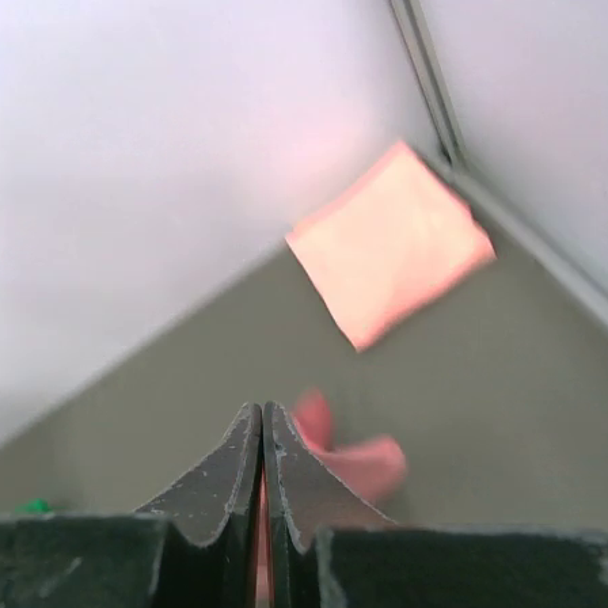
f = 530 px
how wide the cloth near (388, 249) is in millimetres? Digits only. 225
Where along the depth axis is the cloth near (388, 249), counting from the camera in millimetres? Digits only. 737
